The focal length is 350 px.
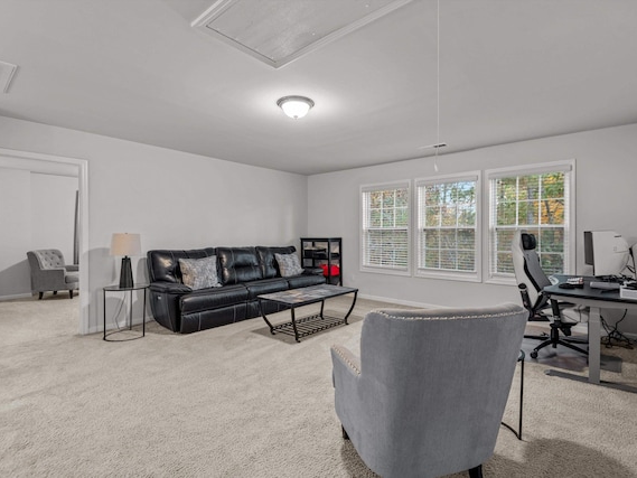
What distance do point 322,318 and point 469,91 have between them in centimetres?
330

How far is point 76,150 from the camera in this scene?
14.0 feet

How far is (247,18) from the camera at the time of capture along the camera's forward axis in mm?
1948

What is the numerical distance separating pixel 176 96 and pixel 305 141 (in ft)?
6.41

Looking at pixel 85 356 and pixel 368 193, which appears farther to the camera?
pixel 368 193

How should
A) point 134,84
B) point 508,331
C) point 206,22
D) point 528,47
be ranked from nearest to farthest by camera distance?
1. point 508,331
2. point 206,22
3. point 528,47
4. point 134,84

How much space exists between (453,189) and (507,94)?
2.42m

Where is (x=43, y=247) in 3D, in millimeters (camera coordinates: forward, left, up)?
(7225, 5743, -187)

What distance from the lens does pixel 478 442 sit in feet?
5.07

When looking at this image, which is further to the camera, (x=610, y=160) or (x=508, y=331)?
(x=610, y=160)

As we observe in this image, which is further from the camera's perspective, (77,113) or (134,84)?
(77,113)

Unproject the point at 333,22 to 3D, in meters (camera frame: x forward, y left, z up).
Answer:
(1.99, -0.08, 1.24)

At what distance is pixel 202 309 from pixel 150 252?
1.24 meters

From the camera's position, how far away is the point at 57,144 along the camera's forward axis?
162 inches

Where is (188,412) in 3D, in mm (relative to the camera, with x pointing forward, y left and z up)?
(2412, 902, -1205)

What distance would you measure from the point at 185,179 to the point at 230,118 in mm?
2011

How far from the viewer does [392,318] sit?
1.31 metres

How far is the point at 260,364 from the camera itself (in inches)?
129

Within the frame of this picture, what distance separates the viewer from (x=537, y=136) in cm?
452

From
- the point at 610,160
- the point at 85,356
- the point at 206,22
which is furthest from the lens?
the point at 610,160

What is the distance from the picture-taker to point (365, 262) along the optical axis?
6610 millimetres

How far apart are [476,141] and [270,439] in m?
4.43

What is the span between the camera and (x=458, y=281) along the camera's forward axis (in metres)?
5.39
